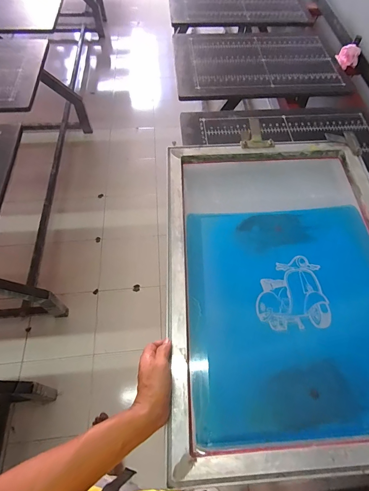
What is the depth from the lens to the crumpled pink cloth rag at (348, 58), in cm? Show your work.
Edge pixels: (345, 45), (345, 70)
Real span parallel to the image plane ≈ 9.0 cm
Span in pixels = 70 − 45 = 25 px
Focal length ≈ 310 px
Depth = focal length × real span / span in pixels = 310 × 9.0 / 25 = 111.6 cm
